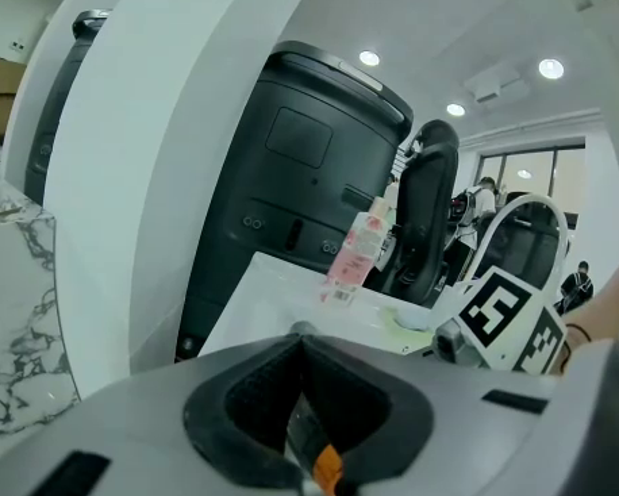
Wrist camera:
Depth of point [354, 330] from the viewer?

34.9 cm from the camera.

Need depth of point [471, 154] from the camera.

It's about 471.0 cm away.

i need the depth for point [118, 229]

Somewhere near 19.2 cm.

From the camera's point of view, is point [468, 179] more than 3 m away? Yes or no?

yes

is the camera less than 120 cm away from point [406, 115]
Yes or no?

yes

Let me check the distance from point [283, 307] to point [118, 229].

25.6 cm or so.

